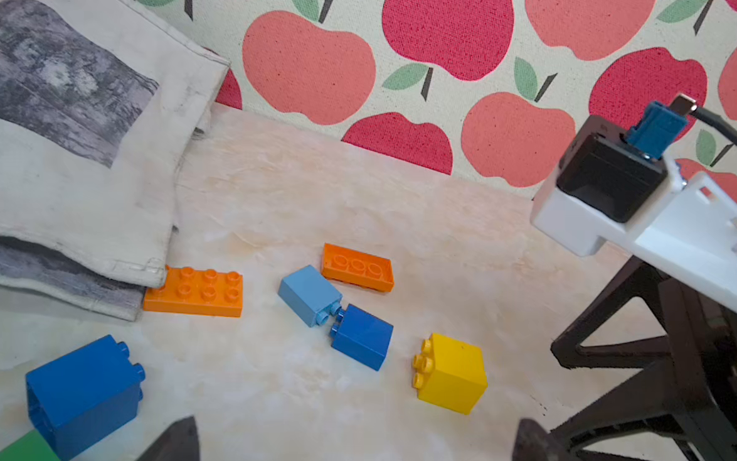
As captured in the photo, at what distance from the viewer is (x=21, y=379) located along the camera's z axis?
8.80 inches

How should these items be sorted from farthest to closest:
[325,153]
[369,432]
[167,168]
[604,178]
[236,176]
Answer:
[325,153] > [236,176] > [167,168] > [369,432] > [604,178]

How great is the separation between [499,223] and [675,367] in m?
0.41

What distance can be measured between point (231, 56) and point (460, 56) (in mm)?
321

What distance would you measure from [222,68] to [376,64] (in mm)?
211

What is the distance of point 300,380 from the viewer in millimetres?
286

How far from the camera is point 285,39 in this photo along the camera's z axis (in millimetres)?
551

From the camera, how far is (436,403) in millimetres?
310

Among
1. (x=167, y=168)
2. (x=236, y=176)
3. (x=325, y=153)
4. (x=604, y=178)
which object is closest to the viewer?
(x=604, y=178)

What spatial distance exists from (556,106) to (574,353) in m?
0.50

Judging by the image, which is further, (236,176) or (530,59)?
(530,59)

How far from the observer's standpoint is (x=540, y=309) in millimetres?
451

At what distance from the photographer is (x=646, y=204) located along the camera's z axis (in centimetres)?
15.5

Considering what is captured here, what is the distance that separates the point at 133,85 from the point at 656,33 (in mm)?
685

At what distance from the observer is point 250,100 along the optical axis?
58.9cm

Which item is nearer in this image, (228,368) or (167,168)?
(228,368)

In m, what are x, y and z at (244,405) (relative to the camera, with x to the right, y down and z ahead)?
(-0.075, 0.097, 0.260)

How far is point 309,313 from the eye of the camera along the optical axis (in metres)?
0.32

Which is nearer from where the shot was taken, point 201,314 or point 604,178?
point 604,178

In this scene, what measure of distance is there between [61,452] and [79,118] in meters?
0.25

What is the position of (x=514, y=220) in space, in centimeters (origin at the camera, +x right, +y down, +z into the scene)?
(20.3, -1.6, 59.7)

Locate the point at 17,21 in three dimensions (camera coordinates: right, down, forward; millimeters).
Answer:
(-298, -166, 335)

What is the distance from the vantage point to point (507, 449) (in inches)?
12.02
